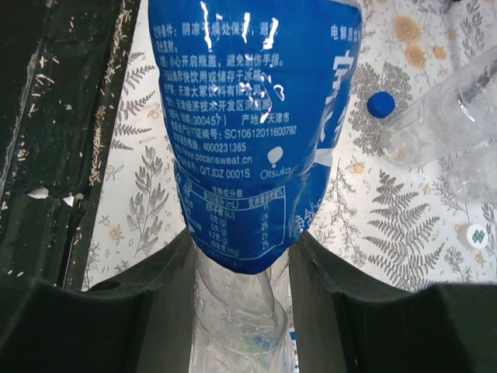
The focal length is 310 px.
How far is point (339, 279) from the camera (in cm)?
8.0
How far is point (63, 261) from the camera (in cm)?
28.4
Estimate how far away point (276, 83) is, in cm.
6.5
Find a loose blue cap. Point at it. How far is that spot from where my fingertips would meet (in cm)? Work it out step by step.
Where the fingertips would meet: at (245, 229), depth ≈ 14.9 cm
Loose blue cap: at (380, 105), depth ≈ 35.7 cm
Forward = object depth - fingertip depth = 35.7 - 14.9 = 20.8 cm
Right of the fingertips ≈ 15.7 cm
Down from the fingertips ≈ -11.9 cm
Distance = sqrt(forward^2 + right^2 + down^2) = sqrt(20.8^2 + 15.7^2 + (-11.9)^2) = 28.6 cm
